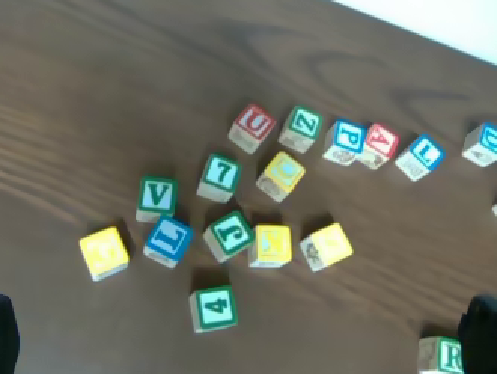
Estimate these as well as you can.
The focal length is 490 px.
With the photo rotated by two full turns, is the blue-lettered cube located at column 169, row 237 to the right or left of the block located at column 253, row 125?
Left
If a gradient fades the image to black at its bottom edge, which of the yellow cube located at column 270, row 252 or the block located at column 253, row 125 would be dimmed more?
The yellow cube
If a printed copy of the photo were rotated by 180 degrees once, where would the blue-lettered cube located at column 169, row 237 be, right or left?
Right
